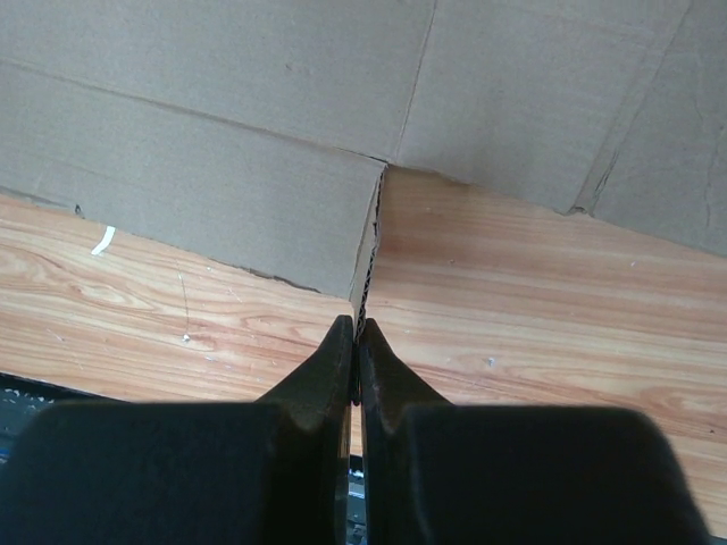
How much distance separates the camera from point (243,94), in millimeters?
159

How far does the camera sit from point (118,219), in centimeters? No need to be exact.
20

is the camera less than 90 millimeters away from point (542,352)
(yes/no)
No.

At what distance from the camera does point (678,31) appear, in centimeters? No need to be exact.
13

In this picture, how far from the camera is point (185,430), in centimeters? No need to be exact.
3

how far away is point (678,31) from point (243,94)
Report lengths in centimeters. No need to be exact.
14

